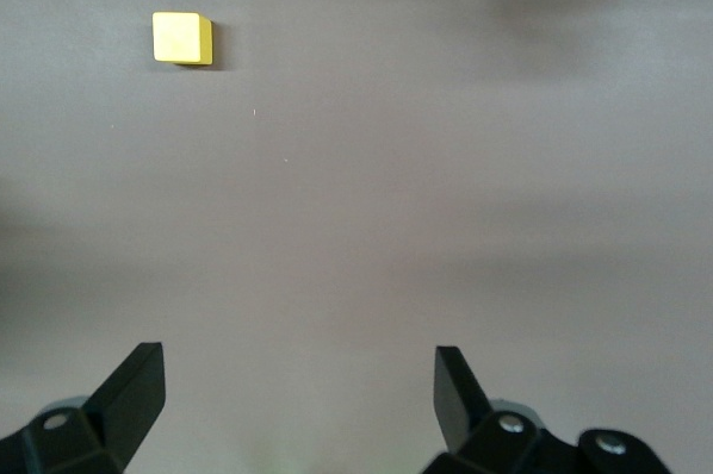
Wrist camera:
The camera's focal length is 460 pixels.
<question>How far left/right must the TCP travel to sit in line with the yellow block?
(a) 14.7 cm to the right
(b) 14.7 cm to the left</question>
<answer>(b)</answer>
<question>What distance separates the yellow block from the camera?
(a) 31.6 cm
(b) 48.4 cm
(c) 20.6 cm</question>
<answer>(b)</answer>
